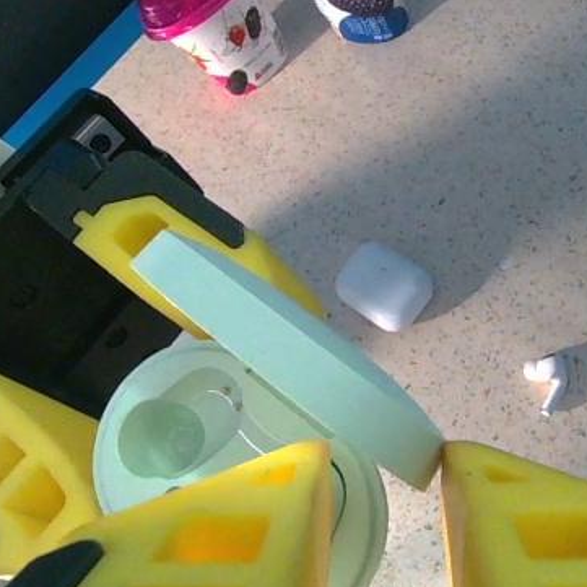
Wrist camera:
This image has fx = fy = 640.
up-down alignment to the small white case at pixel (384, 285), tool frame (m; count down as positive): 0.12
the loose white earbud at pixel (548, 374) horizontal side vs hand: right
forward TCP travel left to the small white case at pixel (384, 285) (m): 0.27
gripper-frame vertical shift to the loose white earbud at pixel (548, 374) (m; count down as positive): 0.14
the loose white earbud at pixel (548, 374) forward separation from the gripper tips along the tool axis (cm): 20
